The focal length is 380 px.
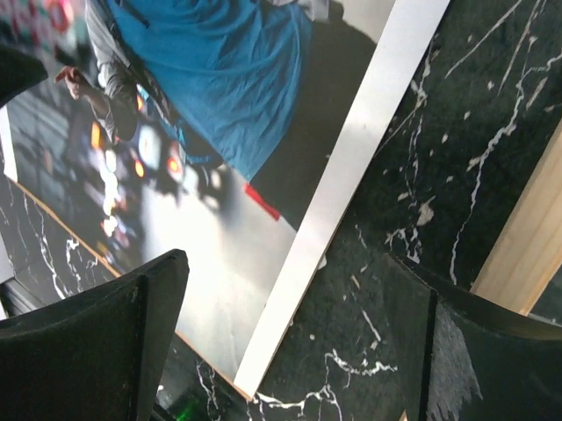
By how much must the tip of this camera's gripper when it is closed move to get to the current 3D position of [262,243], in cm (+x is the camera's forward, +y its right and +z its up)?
(5.0, -1.0, 0.2)

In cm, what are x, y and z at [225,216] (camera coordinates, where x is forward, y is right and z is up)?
(20.9, -3.0, -0.3)

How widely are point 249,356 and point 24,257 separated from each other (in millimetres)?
339

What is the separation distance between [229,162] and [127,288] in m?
0.102

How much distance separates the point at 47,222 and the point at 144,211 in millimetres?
167

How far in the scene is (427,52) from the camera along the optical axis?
0.123 metres

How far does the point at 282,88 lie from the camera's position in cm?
15.9

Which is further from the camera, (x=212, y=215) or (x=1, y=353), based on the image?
(x=212, y=215)

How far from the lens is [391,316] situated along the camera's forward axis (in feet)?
0.432

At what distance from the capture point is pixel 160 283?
0.398 feet

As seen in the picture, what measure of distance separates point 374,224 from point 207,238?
105mm

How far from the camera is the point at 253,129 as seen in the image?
17.6cm

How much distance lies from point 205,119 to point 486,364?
0.164m

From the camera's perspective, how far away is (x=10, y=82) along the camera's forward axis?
235 mm

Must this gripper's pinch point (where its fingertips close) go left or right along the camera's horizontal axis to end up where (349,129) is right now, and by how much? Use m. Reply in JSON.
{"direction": "right", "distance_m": 0.027}

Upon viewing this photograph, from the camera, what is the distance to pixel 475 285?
0.139 metres

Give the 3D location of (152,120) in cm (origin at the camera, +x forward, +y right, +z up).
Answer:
(21.6, -7.1, 5.0)

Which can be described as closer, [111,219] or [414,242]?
[414,242]

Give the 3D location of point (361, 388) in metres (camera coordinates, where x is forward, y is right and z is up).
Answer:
(0.202, 0.043, -0.096)

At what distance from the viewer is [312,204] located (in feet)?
0.565

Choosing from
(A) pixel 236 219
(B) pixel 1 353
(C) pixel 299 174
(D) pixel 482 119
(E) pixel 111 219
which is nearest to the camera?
(B) pixel 1 353

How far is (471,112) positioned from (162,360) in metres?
0.130

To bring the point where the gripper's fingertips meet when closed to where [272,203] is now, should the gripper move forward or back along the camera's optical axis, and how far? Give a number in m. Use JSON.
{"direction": "forward", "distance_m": 0.036}

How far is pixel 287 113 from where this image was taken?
162 millimetres

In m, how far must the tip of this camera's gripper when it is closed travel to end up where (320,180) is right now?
0.040

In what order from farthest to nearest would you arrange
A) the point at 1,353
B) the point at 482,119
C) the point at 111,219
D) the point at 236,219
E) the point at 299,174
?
the point at 111,219 > the point at 236,219 > the point at 299,174 > the point at 482,119 > the point at 1,353

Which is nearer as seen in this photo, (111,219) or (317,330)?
(317,330)
